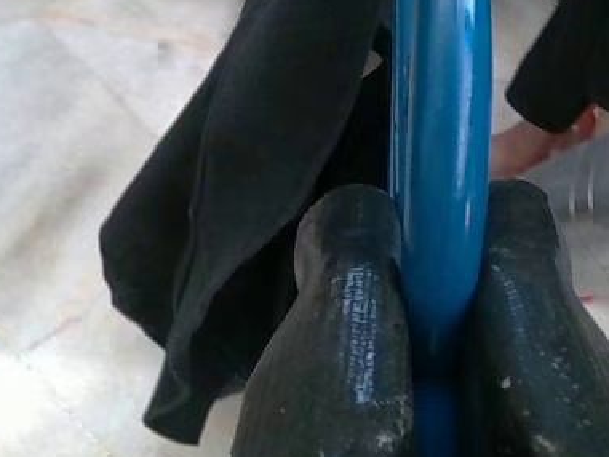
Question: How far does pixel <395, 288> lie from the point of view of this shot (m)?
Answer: 0.071 m

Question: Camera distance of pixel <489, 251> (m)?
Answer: 0.073 m

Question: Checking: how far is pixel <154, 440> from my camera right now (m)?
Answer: 0.766 m

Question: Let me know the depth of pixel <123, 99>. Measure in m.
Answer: 0.973 m

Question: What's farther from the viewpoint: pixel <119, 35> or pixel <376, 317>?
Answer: Pixel <119, 35>

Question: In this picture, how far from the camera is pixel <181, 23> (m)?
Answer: 1.051 m

